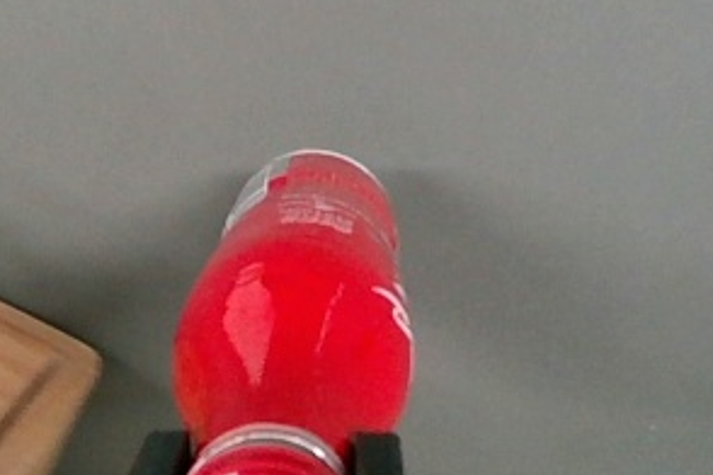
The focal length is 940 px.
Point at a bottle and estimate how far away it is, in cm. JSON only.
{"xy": [292, 333], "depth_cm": 17.7}
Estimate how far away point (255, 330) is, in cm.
17.9
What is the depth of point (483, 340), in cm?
36.4
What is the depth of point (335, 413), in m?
0.16
